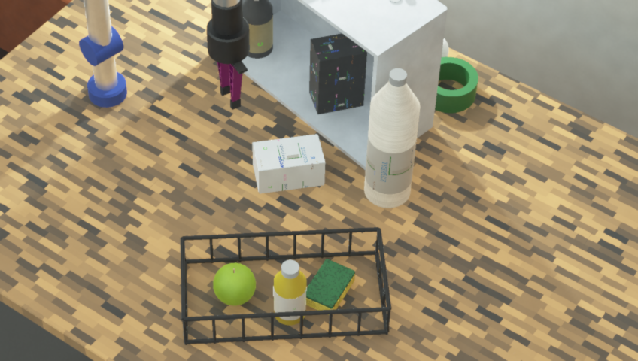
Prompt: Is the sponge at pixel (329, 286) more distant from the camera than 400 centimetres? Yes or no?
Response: no

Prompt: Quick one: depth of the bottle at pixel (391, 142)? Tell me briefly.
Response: About 246 centimetres from the camera.

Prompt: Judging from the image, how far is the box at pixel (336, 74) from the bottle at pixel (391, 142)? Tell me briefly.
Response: I'd say 26 centimetres.

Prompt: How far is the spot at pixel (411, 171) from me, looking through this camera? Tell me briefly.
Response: About 255 centimetres from the camera.

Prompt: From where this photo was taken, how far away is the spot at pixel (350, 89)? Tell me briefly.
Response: 271 centimetres from the camera.

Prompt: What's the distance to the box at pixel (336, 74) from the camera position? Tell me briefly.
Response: Depth: 266 centimetres.

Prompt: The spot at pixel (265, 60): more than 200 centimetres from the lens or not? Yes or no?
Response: yes

